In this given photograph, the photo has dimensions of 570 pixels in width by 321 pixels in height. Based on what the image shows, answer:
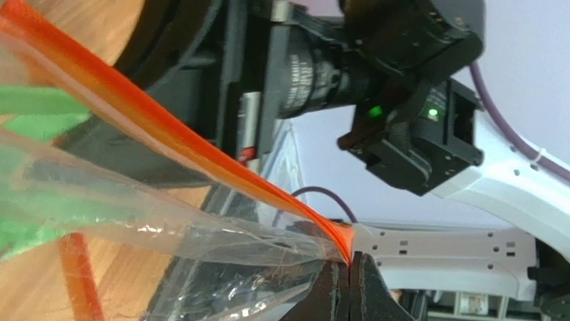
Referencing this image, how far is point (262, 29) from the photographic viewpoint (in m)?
0.26

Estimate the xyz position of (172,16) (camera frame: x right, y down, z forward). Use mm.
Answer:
(-51, -66, 265)

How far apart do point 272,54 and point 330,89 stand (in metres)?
0.06

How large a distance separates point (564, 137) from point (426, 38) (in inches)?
22.90

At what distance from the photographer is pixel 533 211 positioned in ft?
1.27

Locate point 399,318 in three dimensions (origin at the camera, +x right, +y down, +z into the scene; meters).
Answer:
(0.020, 0.028, 0.094)

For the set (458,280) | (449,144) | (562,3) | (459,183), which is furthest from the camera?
(562,3)

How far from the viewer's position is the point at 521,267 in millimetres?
473

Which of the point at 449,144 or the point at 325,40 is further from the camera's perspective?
the point at 449,144

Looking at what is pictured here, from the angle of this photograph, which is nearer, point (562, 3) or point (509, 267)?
point (509, 267)

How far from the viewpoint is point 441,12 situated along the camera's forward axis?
26.6cm

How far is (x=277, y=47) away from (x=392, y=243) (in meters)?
0.33

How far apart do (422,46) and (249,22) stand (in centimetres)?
9.2

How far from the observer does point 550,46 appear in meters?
0.69

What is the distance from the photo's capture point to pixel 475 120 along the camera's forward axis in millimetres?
363

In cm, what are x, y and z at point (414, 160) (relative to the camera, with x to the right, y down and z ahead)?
(8.2, 0.0, 33.6)

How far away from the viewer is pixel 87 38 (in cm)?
40.7

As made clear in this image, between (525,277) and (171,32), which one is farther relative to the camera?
(525,277)

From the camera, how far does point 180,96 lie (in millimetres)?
264

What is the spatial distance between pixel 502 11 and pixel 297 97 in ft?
1.63

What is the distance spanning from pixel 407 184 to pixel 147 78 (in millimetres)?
181

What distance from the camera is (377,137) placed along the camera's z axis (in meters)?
0.33

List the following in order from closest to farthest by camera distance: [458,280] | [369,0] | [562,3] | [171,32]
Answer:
[171,32], [369,0], [458,280], [562,3]
